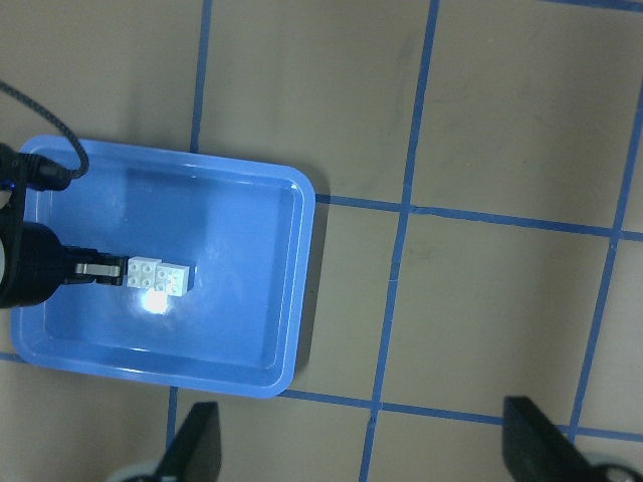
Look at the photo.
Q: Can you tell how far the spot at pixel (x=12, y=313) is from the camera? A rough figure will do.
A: 54 centimetres.
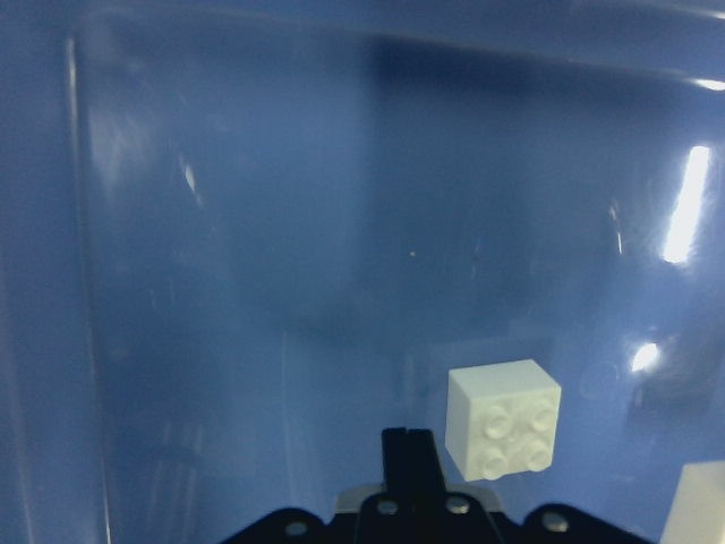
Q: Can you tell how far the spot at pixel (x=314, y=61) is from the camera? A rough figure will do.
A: 14 centimetres.
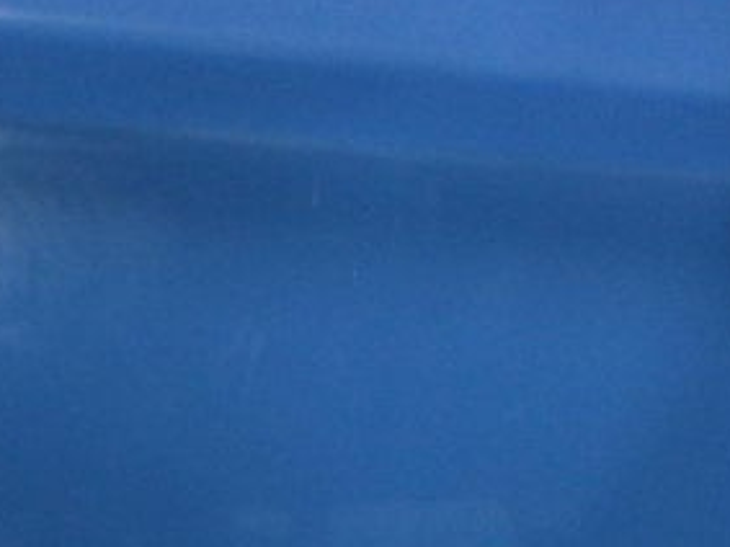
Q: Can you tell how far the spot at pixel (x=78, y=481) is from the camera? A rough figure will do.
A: 17 centimetres.
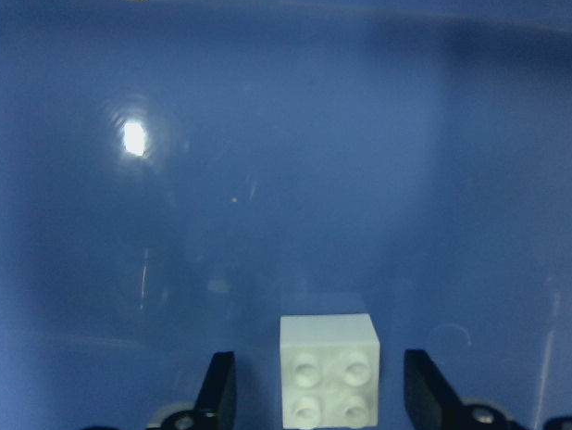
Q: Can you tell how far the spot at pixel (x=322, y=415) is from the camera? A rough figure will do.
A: 14 centimetres.
